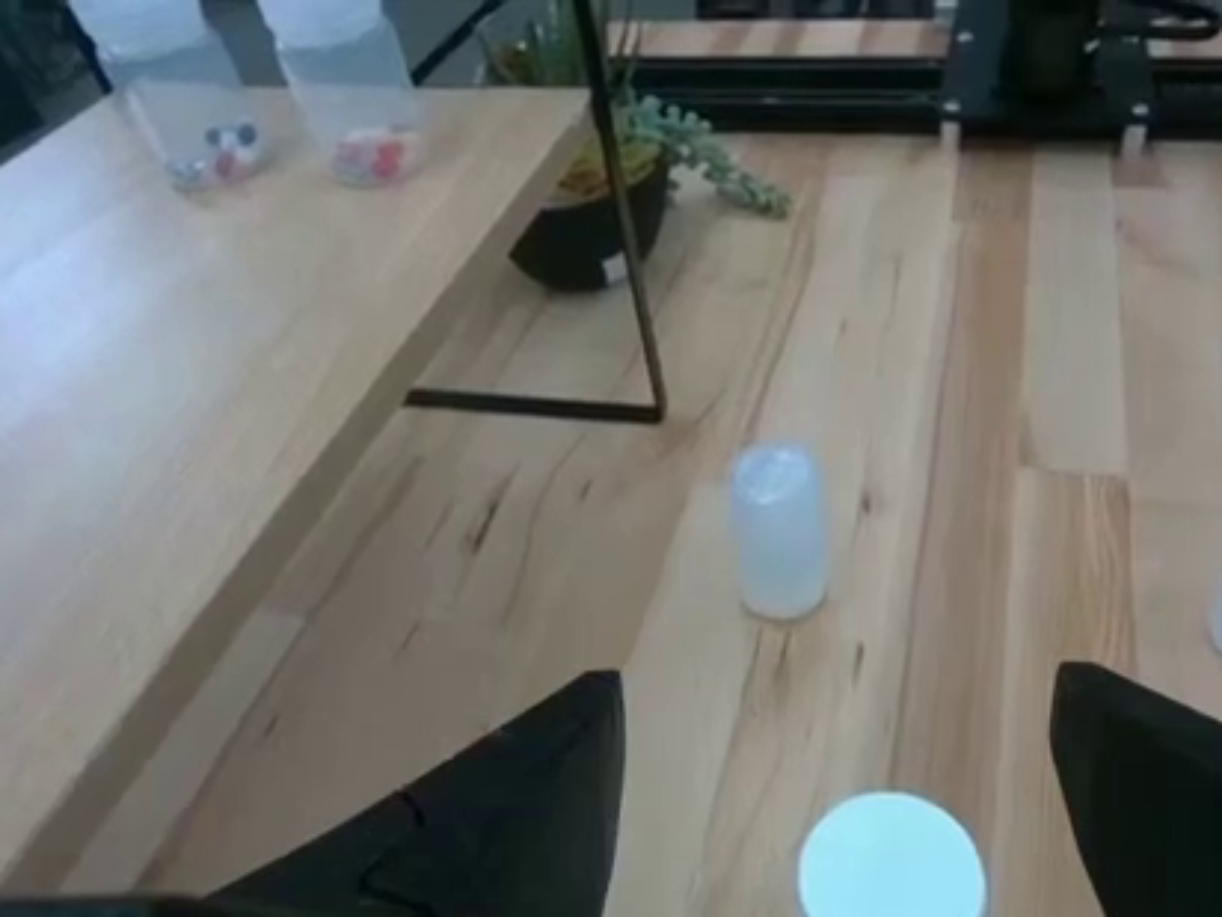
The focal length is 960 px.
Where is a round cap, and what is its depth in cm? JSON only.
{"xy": [894, 888], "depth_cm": 19.9}
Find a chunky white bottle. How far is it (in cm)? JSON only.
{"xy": [781, 538], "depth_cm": 32.7}
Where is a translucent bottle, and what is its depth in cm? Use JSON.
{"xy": [161, 48], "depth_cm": 28.0}
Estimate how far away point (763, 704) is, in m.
0.334
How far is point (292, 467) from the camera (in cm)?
21.0
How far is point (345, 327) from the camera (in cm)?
24.6
